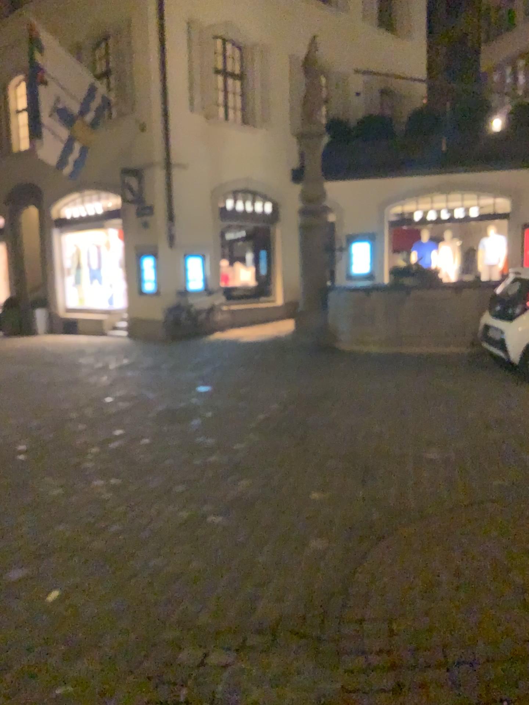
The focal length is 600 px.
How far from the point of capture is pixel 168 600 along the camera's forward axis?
2.76m

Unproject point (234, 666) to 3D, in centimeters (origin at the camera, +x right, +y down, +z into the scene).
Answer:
(-11, 125, 232)

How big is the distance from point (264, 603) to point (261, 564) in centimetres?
35

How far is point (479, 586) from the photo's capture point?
2777 mm

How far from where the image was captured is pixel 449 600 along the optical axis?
269 cm

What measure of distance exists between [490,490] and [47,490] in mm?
3017

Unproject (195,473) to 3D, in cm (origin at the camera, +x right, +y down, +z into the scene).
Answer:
(-50, 95, 439)

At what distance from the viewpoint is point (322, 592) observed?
2.81 meters

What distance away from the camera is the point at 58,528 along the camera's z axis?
11.6 feet

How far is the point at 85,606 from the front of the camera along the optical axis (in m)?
2.73

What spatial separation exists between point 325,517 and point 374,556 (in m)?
0.53

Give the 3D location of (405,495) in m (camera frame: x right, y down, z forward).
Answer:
(0.93, 0.99, 3.91)

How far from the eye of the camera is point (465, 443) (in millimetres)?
4918

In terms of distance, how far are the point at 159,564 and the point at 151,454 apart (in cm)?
180

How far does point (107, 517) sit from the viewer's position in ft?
12.0

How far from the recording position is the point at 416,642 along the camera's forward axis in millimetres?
2426
